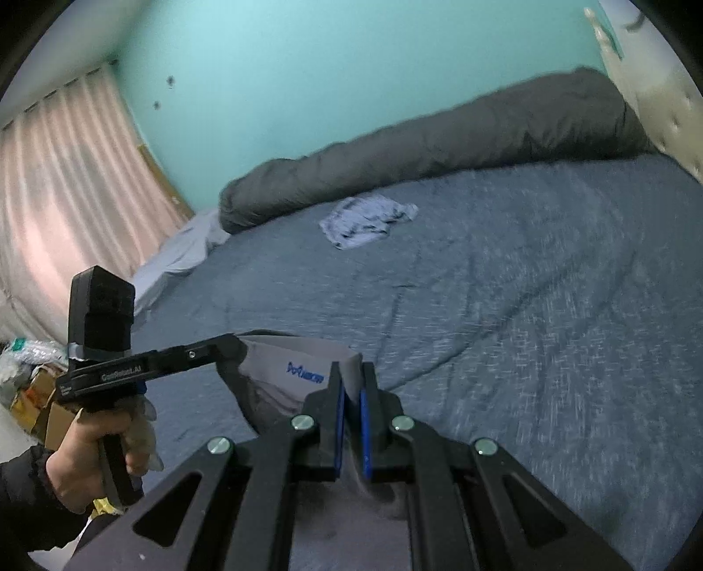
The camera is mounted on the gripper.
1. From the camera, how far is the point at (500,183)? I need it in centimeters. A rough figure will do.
55
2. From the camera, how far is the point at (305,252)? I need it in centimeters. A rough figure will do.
71
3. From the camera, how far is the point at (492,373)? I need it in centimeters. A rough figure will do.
27
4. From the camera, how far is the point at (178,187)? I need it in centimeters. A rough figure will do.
154
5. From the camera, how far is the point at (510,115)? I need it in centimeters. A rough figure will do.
51
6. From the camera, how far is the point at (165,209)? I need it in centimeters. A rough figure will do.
155
